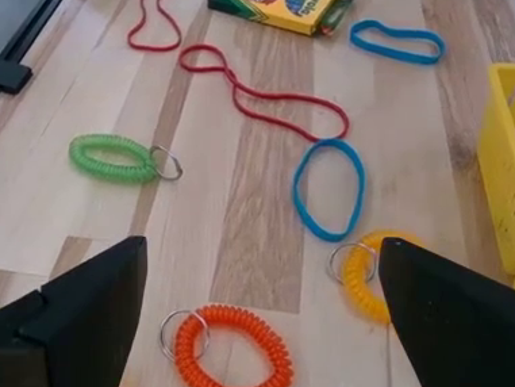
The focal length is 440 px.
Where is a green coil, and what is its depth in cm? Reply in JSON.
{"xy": [130, 175], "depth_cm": 27.1}
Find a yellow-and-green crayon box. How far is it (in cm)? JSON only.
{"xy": [289, 0], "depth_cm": 36.5}
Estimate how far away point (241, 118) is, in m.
0.303
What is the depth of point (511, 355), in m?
0.064
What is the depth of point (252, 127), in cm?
29.7
